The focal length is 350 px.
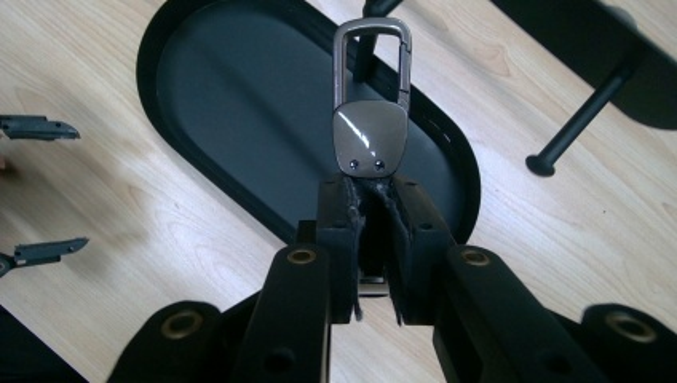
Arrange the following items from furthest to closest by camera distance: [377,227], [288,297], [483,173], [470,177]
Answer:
[483,173], [470,177], [377,227], [288,297]

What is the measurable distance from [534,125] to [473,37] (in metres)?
0.093

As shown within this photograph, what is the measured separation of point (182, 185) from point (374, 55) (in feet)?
0.628

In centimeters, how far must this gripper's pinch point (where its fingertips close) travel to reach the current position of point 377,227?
1.5

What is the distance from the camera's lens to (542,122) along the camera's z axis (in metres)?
0.300

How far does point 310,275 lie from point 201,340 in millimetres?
22

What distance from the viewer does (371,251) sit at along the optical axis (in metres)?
0.098

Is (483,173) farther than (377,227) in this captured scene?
Yes

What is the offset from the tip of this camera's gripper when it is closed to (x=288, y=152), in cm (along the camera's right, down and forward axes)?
(-5.0, -3.9, 17.7)

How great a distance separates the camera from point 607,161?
0.300m

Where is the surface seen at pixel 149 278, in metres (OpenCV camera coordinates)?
(-0.155, 0.072, 0.284)

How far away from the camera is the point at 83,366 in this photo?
0.279 meters

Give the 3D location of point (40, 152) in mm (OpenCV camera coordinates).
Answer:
(-248, -32, 288)

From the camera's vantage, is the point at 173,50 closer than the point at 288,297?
No

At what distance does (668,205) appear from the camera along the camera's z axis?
29.9 cm

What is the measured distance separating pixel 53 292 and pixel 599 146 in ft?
1.567

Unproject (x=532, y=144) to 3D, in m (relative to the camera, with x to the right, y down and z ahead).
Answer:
(0.168, -0.040, 0.299)

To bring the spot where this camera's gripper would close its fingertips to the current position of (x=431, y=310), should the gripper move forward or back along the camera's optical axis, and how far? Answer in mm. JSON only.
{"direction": "back", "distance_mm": 32}

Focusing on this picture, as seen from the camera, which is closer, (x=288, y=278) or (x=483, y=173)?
(x=288, y=278)

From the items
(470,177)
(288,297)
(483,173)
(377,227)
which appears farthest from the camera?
(483,173)

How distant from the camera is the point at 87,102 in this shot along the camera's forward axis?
290 millimetres

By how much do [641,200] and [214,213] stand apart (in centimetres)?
36.5

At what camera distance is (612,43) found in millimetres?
99

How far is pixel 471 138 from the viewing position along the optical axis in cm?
29.7

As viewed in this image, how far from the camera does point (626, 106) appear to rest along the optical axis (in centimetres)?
11.1

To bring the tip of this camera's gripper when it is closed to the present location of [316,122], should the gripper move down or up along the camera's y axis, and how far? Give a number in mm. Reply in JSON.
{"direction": "up", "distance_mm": 64}
